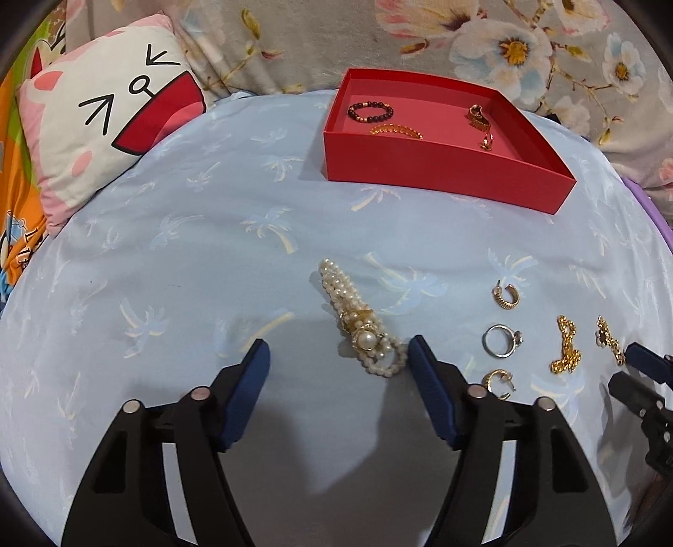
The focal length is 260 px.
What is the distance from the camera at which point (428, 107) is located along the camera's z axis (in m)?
0.312

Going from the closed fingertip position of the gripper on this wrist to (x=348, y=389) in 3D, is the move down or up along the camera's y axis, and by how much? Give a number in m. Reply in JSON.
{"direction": "down", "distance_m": 0.019}

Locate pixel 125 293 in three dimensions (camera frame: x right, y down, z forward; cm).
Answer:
(-15.7, 1.5, 14.4)

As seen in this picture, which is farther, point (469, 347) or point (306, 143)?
point (306, 143)

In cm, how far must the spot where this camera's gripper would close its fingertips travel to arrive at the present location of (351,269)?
4.4

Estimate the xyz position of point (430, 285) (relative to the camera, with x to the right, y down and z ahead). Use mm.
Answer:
(55, 7, 145)

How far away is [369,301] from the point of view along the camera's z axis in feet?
0.458

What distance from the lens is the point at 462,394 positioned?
0.071 m

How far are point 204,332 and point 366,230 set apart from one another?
0.123 metres

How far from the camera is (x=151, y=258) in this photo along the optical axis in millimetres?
164

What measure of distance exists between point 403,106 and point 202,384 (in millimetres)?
394

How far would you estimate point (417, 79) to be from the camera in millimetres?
298

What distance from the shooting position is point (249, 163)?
0.244 m

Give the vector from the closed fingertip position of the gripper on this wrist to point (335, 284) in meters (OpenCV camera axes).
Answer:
(0.000, -0.029, 0.009)

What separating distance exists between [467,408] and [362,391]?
0.055m

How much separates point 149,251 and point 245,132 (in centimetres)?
21.6

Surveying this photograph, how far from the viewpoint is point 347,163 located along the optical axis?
19.8 centimetres

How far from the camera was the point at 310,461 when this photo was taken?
0.090 metres

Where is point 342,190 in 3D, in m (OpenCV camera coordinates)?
(0.005, -0.068, 0.206)

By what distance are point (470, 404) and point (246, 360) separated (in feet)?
0.271

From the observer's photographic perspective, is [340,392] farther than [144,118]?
No

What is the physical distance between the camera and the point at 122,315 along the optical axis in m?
0.133

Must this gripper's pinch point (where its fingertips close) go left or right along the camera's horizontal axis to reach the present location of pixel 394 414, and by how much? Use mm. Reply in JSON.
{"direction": "right", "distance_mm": 26}

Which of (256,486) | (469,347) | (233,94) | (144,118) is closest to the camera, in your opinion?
(256,486)

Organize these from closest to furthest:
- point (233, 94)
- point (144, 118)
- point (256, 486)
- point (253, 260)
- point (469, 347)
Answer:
point (256, 486)
point (469, 347)
point (253, 260)
point (144, 118)
point (233, 94)

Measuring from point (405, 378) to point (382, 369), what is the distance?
12mm

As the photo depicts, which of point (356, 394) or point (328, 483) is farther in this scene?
point (356, 394)
